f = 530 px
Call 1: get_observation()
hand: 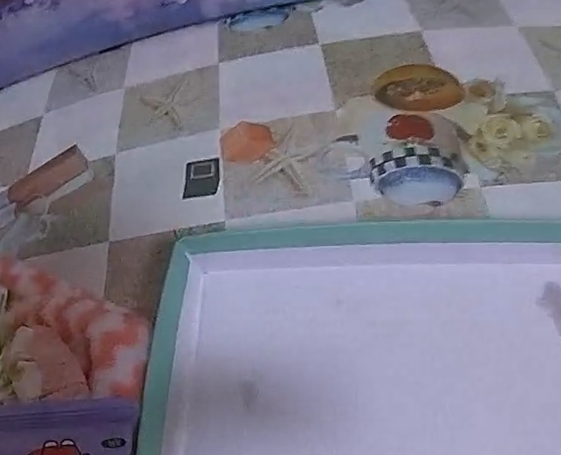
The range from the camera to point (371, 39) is thirty-two centimetres.
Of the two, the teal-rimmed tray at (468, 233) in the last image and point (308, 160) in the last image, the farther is point (308, 160) in the last image.
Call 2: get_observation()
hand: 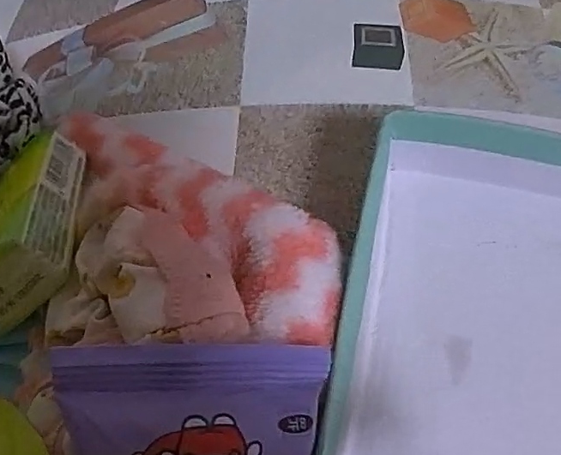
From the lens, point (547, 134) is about fifteen centimetres away.
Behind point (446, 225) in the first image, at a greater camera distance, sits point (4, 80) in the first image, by seventeen centimetres.
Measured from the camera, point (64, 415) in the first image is seventeen centimetres away.
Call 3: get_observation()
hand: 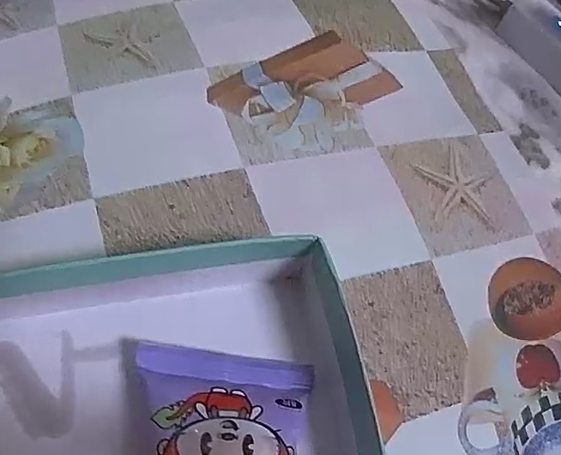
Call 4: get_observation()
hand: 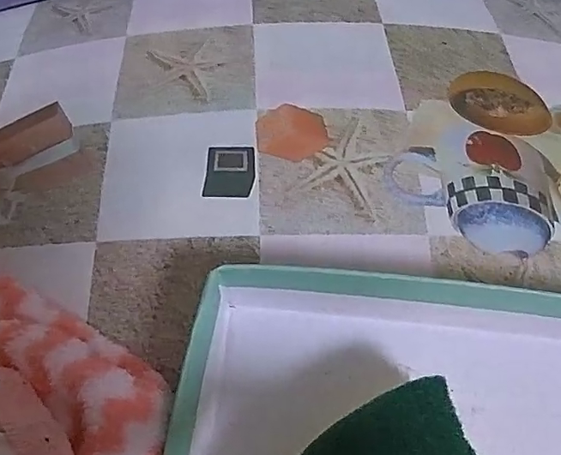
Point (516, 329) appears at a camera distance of eighteen centimetres.
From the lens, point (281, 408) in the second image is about eleven centimetres away.
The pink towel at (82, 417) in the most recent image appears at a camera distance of thirteen centimetres.
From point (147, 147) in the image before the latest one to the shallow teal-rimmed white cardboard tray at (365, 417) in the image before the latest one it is fifteen centimetres.
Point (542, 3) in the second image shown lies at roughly twenty-one centimetres from the camera.
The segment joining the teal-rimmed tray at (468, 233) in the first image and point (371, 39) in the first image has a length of sixteen centimetres.
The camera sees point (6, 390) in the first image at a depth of twenty centimetres.
